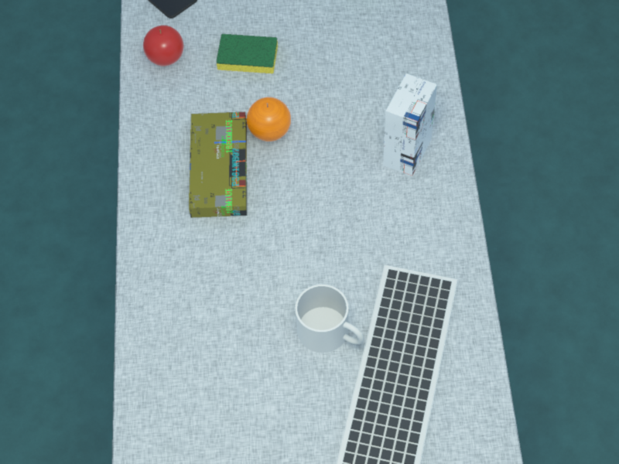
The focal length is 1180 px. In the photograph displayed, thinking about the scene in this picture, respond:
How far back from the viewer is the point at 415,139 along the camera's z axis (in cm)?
207.1

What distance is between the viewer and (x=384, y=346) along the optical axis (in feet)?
6.49

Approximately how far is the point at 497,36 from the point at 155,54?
140.6 centimetres

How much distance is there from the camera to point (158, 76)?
2.31 metres

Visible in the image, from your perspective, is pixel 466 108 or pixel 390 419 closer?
pixel 390 419

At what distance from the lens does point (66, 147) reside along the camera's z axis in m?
3.22

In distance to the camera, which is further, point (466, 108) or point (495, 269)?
point (466, 108)

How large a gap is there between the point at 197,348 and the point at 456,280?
46.0cm

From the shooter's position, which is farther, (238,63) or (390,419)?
(238,63)

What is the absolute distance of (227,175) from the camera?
2141 mm

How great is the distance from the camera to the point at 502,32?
3388 mm

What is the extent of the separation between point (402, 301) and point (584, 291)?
1070 millimetres

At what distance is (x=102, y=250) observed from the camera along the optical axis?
305.3 centimetres

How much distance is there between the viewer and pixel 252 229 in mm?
2122

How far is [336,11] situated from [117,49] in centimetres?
118.6

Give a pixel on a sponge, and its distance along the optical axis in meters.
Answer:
(247, 53), 2.295 meters

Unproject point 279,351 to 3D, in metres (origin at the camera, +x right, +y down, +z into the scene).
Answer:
(-0.050, 0.202, 1.998)

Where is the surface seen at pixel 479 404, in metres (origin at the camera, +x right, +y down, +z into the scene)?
(0.278, 0.282, 1.940)
